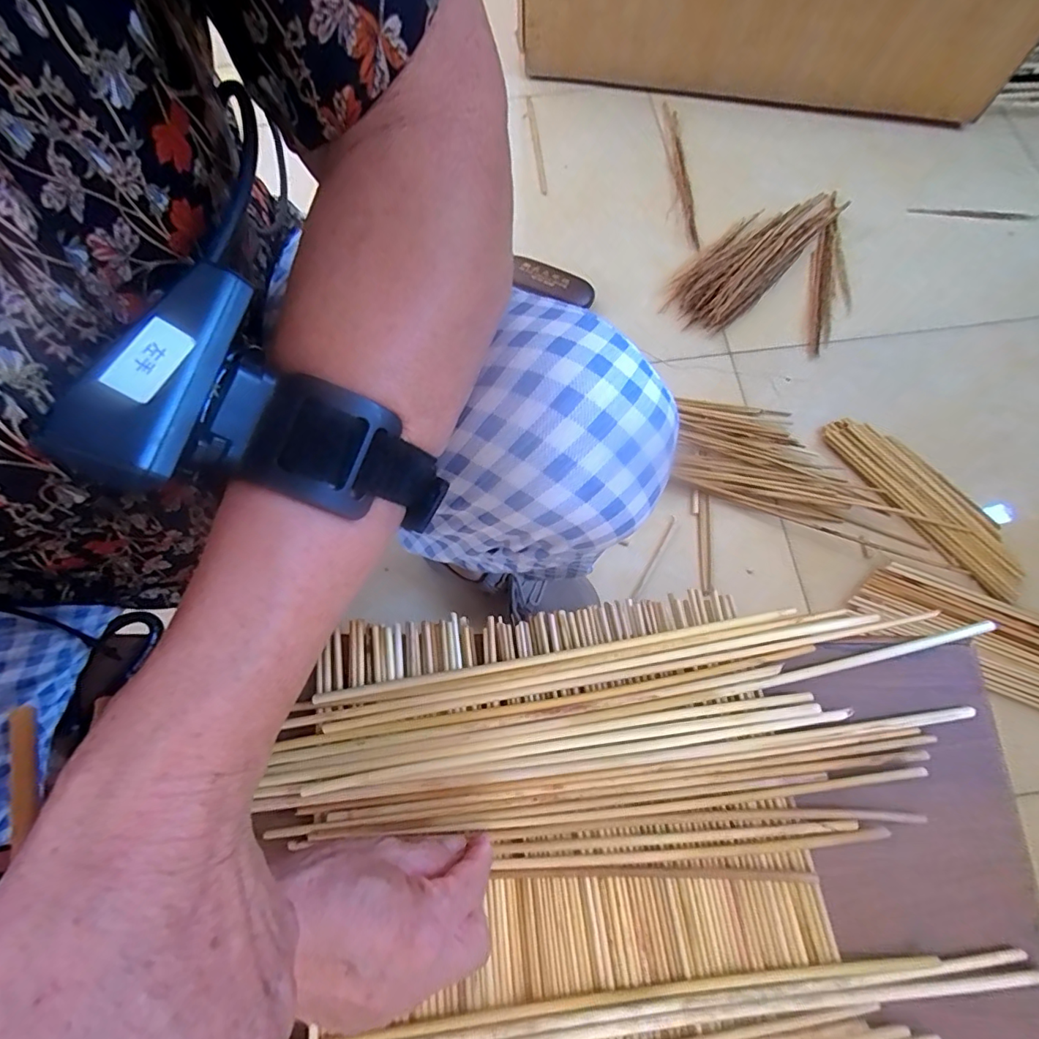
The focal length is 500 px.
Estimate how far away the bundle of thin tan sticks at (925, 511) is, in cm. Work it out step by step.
Edge pixels: (831, 421), (1018, 597)
Actual size ≈ 32.7 cm
Size in the image = √((1018 - 831)² + (597 - 421)²) = 257 px
Distance from the camera = focal length × actual size / size in the image = 500 × 32.7 / 257 = 63.6 cm
